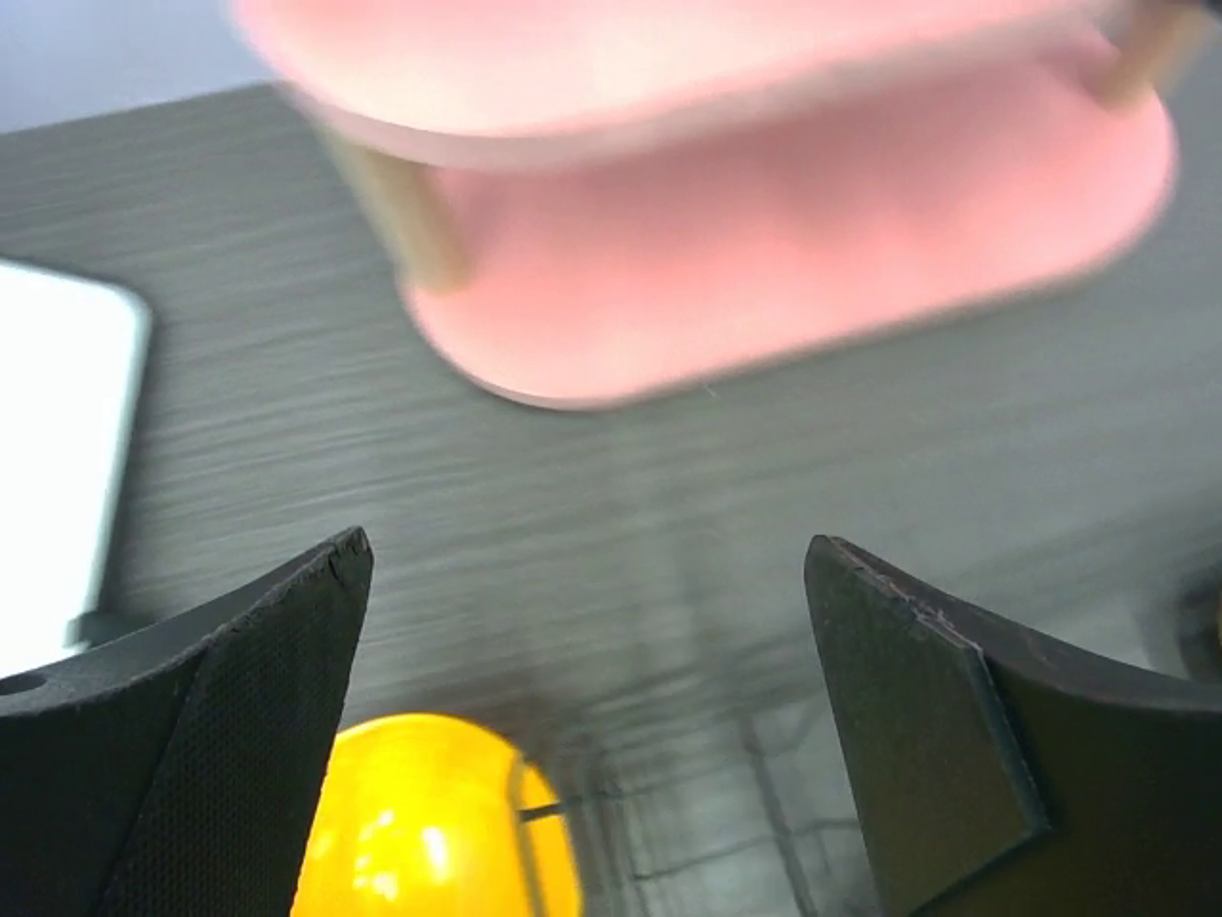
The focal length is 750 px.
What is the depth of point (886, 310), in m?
0.351
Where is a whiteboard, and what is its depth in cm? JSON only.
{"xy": [58, 459], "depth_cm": 34.6}
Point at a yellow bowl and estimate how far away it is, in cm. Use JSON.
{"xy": [422, 822], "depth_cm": 30.8}
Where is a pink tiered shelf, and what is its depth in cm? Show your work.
Pixel: (764, 191)
Opposite edges: (363, 204), (1161, 204)
Span in the image = 1161 − 363 = 798 px
True span ≈ 37.6 cm
Distance = focal length × true span ÷ span in the image = 750 × 37.6 ÷ 798 = 35.3 cm
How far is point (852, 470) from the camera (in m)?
0.354
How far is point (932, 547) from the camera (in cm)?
33.9
